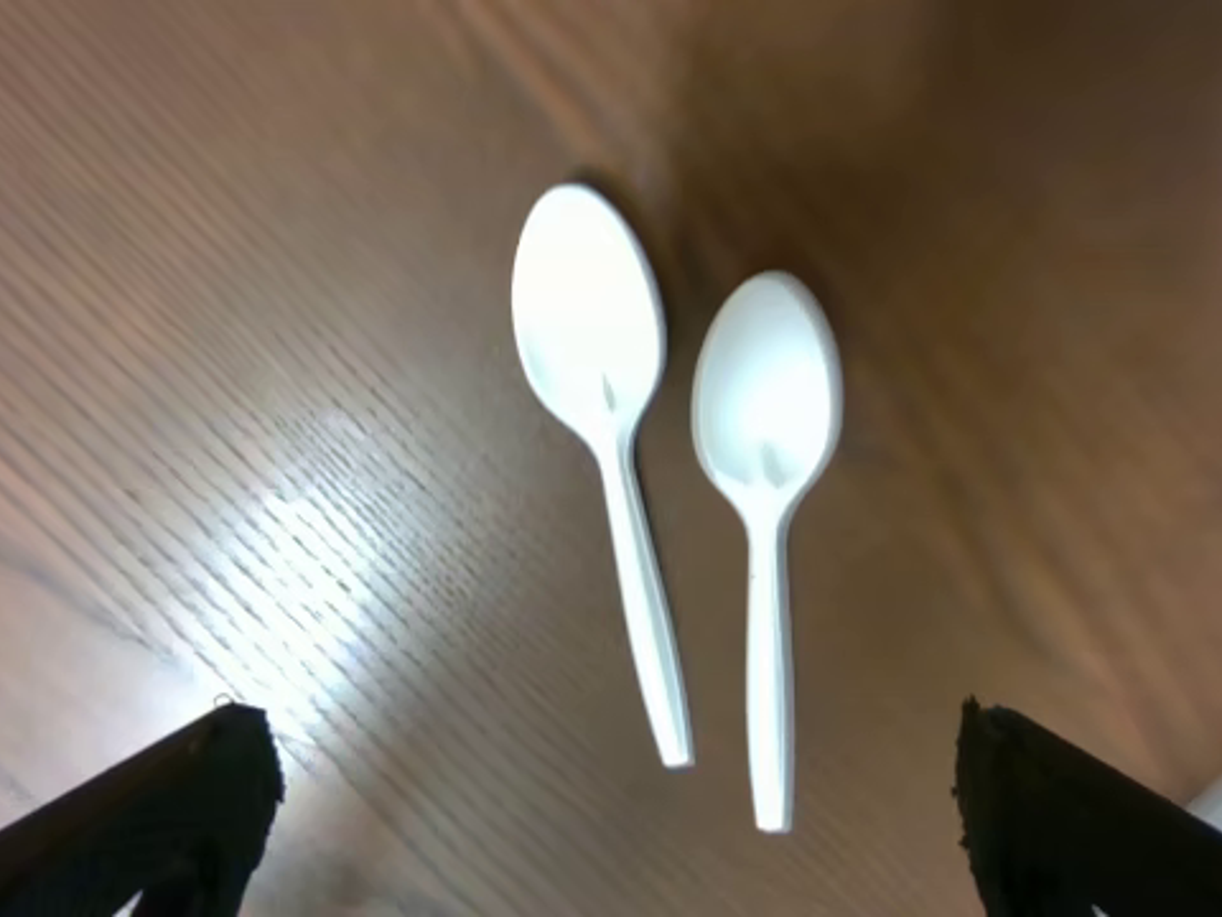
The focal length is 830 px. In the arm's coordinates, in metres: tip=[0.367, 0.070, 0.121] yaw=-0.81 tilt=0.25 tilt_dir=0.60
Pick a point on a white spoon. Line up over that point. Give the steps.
White spoon: pixel (586, 309)
Spot straight below the gripper: (583, 480)
Gap right in the image ≈ 0.000 m
Gap up in the image ≈ 0.047 m
Image right, in the arm's axes = (cos(yaw), sin(yaw)) = (cos(-0.81), sin(-0.81)) = (0.689, -0.724)
Image up, in the arm's axes = (-sin(yaw), cos(yaw)) = (0.724, 0.689)
Move = gap right * image right + gap up * image up = 0.000 * (0.689, -0.724) + 0.047 * (0.724, 0.689) = (0.034, 0.032) m
Goal = tip + move = (0.367, 0.070) + (0.034, 0.032) = (0.401, 0.102) m
Distance to move = sqrt(0.034^2 + 0.032^2) = 0.047 m
Lined up before the move (within 0.02 m)? 0.047 >= 0.02, so no
